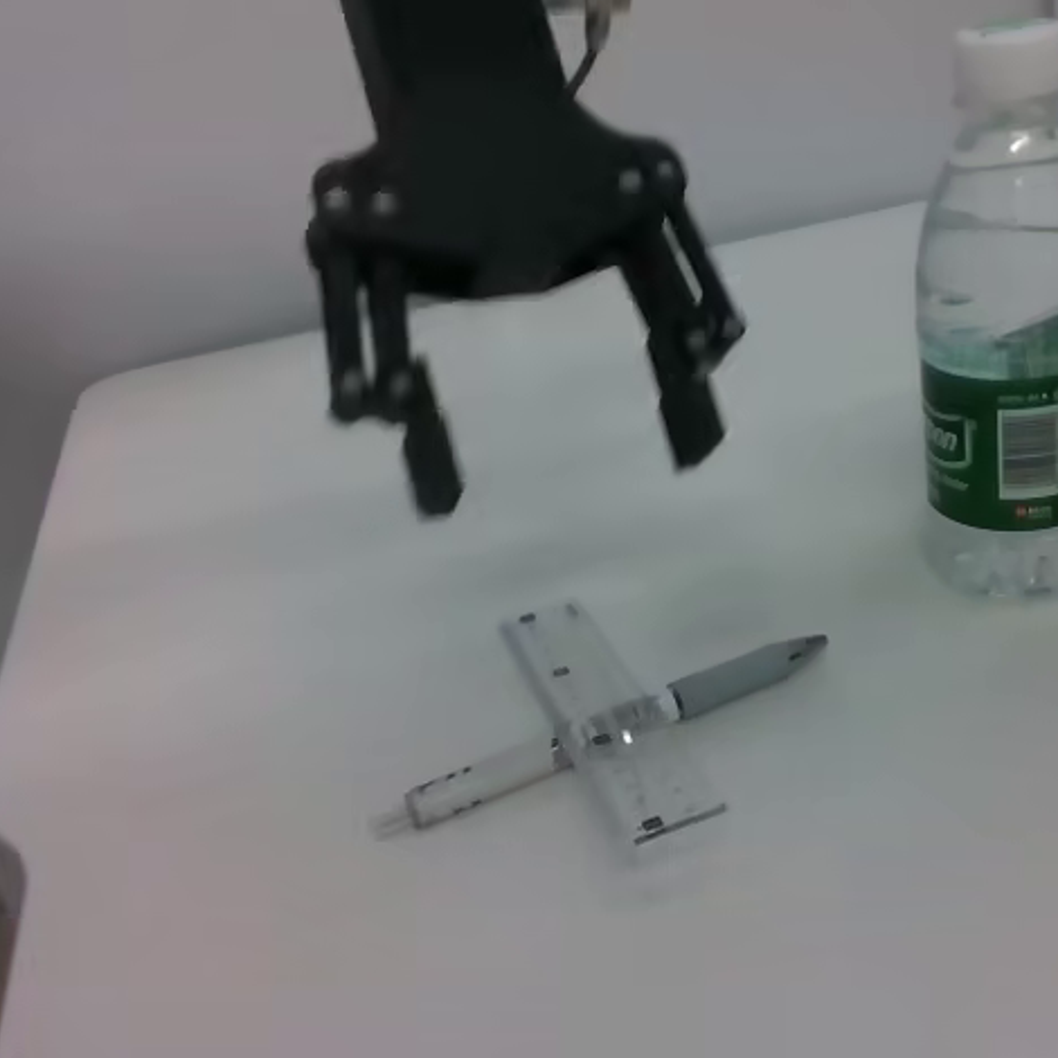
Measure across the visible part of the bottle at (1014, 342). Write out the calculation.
True size ≈ 17.6 cm
Edges: (1014, 23), (1014, 595)
Apparent size = 595 - 23 = 572 px
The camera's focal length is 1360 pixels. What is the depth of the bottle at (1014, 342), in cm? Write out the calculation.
Distance from the camera = focal length × true size / apparent size = 1360 × 17.6 / 572 = 41.8 cm
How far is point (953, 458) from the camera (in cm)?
43.4
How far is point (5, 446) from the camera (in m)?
0.776
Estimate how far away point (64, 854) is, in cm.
39.5
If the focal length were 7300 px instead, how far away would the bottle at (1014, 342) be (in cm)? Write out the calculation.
Distance from the camera = focal length × true size / apparent size = 7300 × 17.6 / 572 = 224.6 cm
